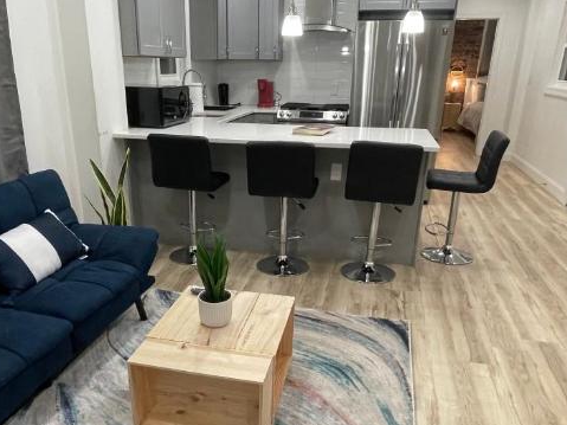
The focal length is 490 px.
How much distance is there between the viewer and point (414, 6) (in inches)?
205

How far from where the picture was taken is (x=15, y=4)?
2928mm

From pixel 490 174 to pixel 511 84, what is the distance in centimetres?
508

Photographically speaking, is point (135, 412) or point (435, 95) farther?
point (435, 95)

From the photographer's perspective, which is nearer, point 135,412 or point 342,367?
point 135,412

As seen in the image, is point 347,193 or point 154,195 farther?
point 154,195

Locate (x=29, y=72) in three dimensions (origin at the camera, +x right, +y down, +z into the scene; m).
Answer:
(-1.59, -0.84, 3.04)

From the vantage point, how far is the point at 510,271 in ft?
12.1

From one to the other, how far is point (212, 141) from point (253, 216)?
708 mm

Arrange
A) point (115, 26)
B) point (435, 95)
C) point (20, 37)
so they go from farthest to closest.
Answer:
point (435, 95)
point (115, 26)
point (20, 37)

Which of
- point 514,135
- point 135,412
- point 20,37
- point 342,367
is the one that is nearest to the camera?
point 135,412

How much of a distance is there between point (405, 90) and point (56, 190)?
3.79 meters

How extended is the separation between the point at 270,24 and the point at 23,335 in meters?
4.67

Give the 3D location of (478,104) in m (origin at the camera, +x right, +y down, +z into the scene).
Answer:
(3.64, -1.96, 9.81)

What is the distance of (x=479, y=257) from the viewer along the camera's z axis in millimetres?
3939

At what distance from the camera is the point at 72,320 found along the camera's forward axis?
203 centimetres

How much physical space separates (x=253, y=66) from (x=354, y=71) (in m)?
1.33

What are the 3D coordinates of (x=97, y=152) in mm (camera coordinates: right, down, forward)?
(-1337, -406, 3459)

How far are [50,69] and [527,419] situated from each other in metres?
3.36

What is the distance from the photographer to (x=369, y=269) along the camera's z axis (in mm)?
3459

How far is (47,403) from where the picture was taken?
2039mm

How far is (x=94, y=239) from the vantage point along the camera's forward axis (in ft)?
8.96

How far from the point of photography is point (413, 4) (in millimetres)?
5248
